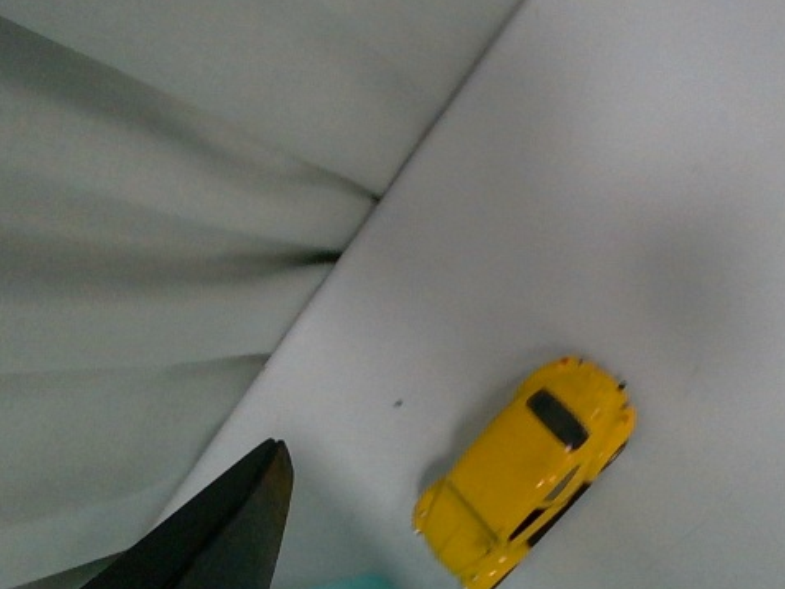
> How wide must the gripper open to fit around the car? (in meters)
0.044 metres
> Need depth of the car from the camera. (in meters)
0.243 metres
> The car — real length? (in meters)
0.103 metres
